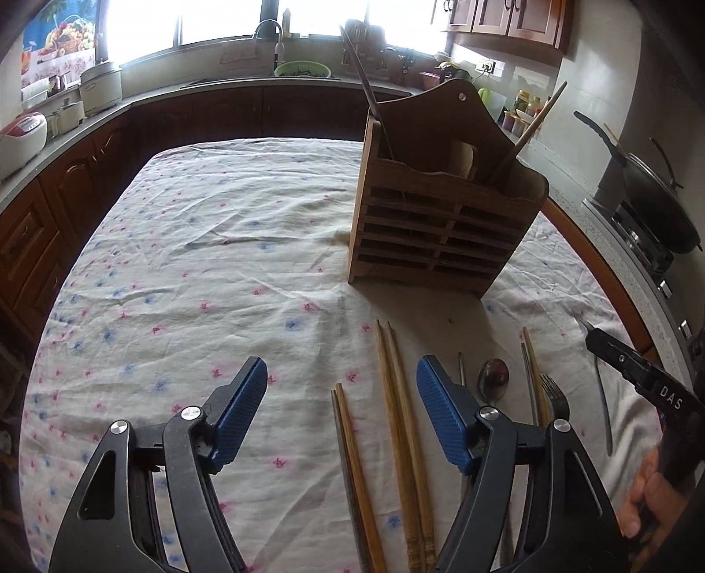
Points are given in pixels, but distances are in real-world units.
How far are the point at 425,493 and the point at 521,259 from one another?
0.31 meters

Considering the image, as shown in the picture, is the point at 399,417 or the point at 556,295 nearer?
the point at 399,417

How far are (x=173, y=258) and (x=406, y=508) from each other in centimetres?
28.9

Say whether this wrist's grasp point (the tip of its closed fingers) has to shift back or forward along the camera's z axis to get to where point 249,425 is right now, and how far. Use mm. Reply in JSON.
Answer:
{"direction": "back", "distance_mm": 42}

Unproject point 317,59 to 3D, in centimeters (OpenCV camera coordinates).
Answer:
(-12.9, -138.9, 120.8)

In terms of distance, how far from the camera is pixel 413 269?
0.23 metres

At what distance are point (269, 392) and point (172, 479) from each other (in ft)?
0.41

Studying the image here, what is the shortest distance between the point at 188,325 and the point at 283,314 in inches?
3.09

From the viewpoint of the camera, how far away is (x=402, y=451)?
0.15 meters

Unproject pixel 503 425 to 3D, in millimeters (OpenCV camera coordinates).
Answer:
(50, 42, 65)

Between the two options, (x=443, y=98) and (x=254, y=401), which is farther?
(x=443, y=98)

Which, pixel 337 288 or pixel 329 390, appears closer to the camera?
pixel 329 390

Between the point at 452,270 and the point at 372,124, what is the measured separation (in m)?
0.14

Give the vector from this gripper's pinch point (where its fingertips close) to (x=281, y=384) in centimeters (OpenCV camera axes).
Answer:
(-3.9, 3.0, 4.4)

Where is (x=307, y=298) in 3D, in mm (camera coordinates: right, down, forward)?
(-26, 8, 224)

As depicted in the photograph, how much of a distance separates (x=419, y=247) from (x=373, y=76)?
163.6 cm

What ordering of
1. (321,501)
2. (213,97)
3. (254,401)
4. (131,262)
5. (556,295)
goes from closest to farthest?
(254,401) < (321,501) < (131,262) < (556,295) < (213,97)

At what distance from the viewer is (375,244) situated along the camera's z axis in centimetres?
21.3

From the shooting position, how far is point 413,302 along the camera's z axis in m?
0.24

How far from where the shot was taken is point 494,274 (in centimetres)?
22.8

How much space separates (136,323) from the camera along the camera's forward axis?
0.18 meters

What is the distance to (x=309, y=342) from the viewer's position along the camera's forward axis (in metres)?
0.20

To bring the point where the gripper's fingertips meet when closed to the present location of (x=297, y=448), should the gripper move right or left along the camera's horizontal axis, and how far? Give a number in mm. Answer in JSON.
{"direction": "left", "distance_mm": 26}

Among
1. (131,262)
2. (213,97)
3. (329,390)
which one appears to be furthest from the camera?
(213,97)

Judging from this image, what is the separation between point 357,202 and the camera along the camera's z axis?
21.0 centimetres

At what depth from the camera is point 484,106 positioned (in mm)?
168

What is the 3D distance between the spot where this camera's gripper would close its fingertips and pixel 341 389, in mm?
56
